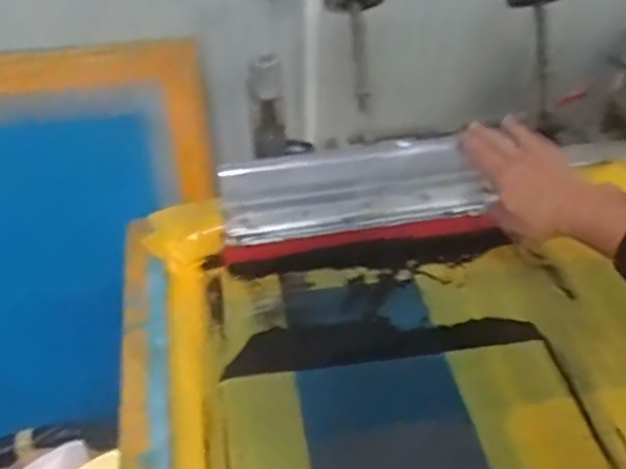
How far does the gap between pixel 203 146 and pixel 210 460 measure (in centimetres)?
68.3

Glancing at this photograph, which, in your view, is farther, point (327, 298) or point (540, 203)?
point (327, 298)

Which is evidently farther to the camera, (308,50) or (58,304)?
(308,50)

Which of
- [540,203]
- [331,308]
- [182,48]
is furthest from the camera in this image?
[182,48]

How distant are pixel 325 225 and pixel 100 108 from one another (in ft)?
1.725

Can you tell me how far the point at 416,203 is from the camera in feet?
2.395

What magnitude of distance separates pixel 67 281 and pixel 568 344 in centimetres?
72.2

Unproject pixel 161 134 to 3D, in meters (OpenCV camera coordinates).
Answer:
(-0.262, -0.171, 1.112)

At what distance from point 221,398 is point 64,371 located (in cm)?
49.7

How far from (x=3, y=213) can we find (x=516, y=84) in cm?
83.7

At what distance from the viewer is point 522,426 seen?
1.931 feet

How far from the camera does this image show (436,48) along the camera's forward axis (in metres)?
1.121

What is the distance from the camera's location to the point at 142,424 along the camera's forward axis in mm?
569

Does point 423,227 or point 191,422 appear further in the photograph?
point 423,227

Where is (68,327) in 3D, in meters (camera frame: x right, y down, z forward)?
(-0.383, 0.147, 0.999)

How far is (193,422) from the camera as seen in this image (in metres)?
0.592

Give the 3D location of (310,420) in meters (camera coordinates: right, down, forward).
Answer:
(-0.003, 0.178, 0.602)

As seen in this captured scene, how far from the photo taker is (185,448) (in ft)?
1.862

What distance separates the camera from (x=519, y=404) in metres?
0.603

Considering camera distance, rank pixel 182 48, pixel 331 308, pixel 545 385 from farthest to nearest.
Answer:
1. pixel 182 48
2. pixel 331 308
3. pixel 545 385

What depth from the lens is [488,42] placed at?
3.330 ft

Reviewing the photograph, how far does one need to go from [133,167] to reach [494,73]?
61.6 cm

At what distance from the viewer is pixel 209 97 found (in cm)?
112.6
